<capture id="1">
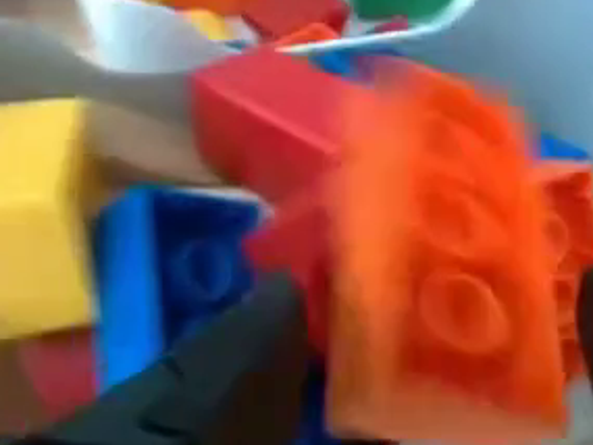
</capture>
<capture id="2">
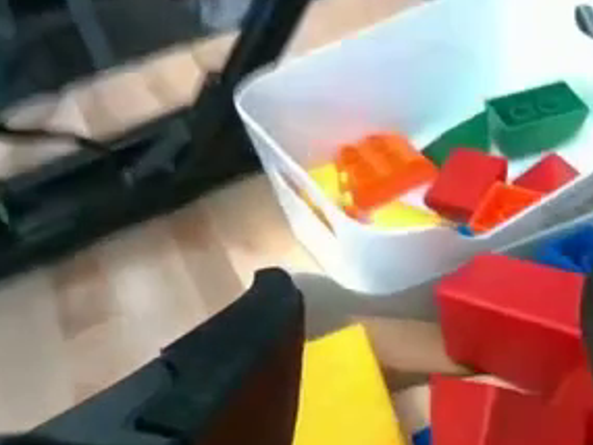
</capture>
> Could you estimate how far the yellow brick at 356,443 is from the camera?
About 7.0 inches
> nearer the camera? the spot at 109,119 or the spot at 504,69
The spot at 504,69
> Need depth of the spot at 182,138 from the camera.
About 15.3 inches
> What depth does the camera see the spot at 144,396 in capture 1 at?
About 2.7 inches
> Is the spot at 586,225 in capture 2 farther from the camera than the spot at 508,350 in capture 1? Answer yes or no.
Yes
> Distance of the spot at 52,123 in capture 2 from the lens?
About 19.2 inches
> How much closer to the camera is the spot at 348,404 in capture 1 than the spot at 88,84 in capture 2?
16.5 inches
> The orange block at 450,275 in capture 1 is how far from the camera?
About 4.1 inches
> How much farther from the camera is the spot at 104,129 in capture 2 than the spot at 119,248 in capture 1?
12.7 inches
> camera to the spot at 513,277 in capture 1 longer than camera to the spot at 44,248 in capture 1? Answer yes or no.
No
